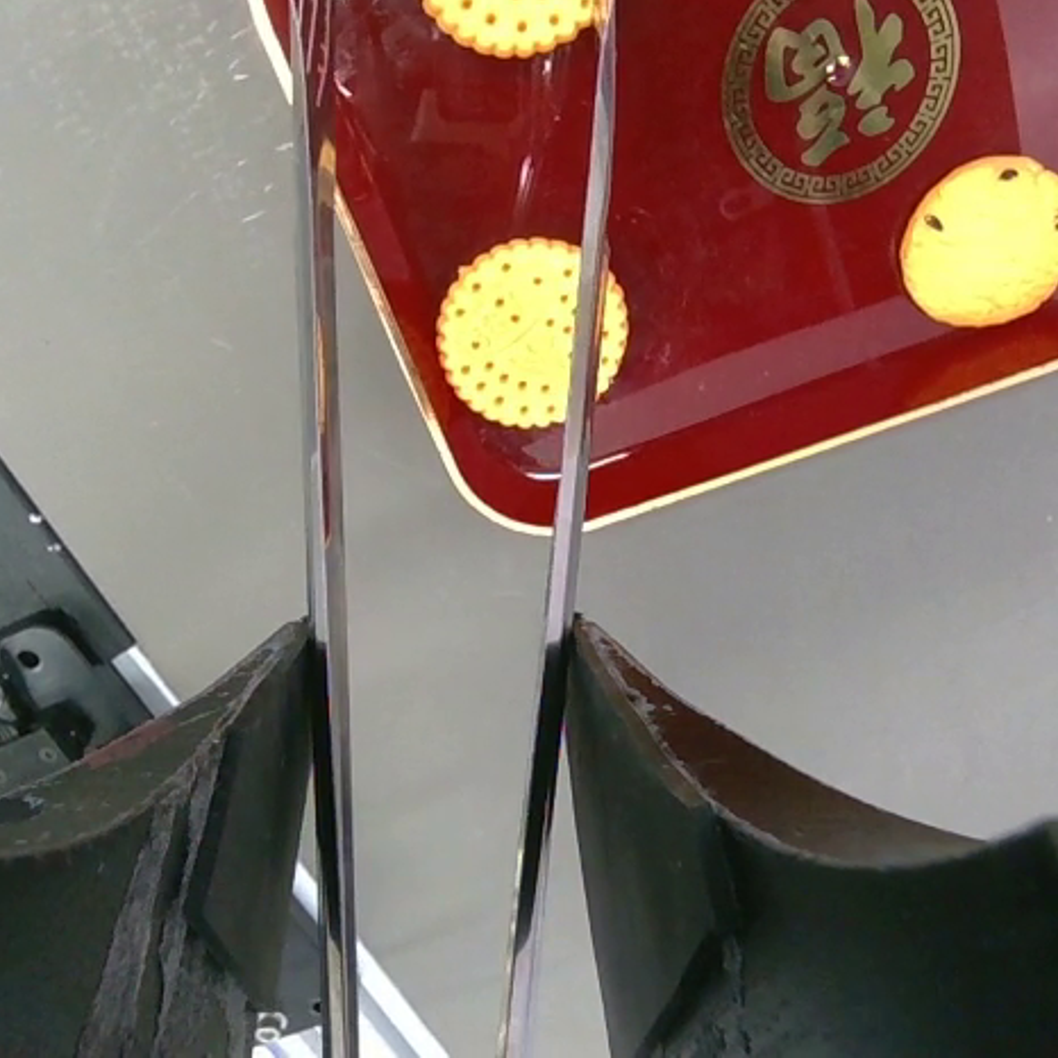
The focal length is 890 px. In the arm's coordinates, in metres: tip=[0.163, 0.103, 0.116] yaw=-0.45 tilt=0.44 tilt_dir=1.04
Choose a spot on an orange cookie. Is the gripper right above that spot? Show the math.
Orange cookie: pixel (500, 12)
Spot straight below the gripper: (431, 455)
Gap right in the picture ~ 0.015 m
Gap up in the picture ~ 0.100 m
Picture right, in the arm's axes = (cos(yaw), sin(yaw)) = (cos(-0.45), sin(-0.45)) = (0.900, -0.435)
Picture up, in the arm's axes = (-sin(yaw), cos(yaw)) = (0.435, 0.900)
Move = gap right * picture right + gap up * picture up = 0.015 * (0.900, -0.435) + 0.100 * (0.435, 0.900) = (0.057, 0.083) m
Target = tip + move = (0.163, 0.103) + (0.057, 0.083) = (0.220, 0.186) m
Distance to move = sqrt(0.057**2 + 0.083**2) = 0.101 m
Lined up (within 0.02 m)? 0.101 >= 0.02, so no
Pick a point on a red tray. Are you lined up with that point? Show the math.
Red tray: pixel (784, 343)
Spot straight below the gripper: (431, 455)
Gap right in the picture ~ 0.093 m
Gap up in the picture ~ 0.025 m
Picture right, in the arm's axes = (cos(yaw), sin(yaw)) = (cos(-0.45), sin(-0.45)) = (0.900, -0.435)
Picture up, in the arm's axes = (-sin(yaw), cos(yaw)) = (0.435, 0.900)
Move = gap right * picture right + gap up * picture up = 0.093 * (0.900, -0.435) + 0.025 * (0.435, 0.900) = (0.095, -0.018) m
Target = tip + move = (0.163, 0.103) + (0.095, -0.018) = (0.258, 0.085) m
Distance to move = sqrt(0.095**2 + (-0.018)**2) = 0.097 m
Lined up (within 0.02 m)? 0.097 >= 0.02, so no
